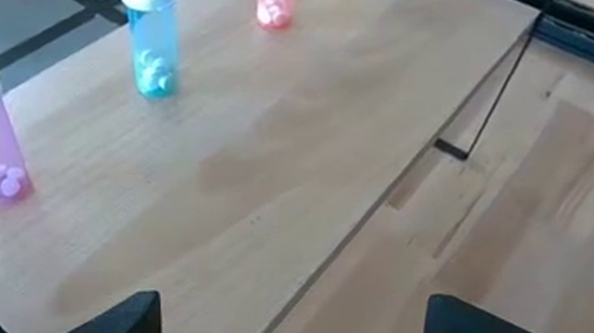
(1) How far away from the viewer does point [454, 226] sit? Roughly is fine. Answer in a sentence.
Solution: Measured from the camera, point [454, 226] is 18 inches away.
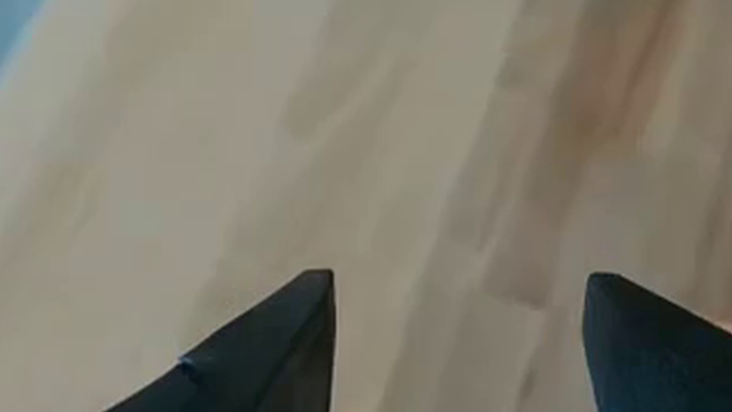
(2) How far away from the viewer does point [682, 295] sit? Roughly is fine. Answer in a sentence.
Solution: Measured from the camera, point [682, 295] is 17 inches away.
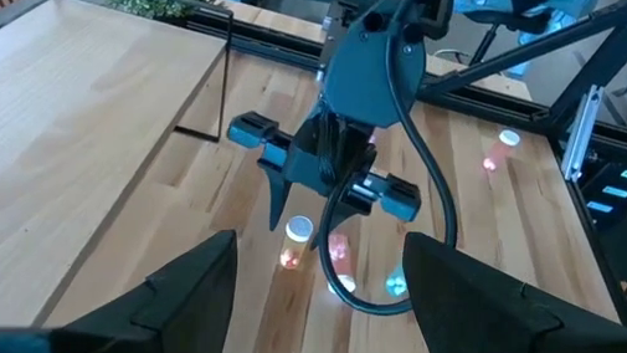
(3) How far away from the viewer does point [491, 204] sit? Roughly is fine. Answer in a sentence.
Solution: Measured from the camera, point [491, 204] is 22 inches away.
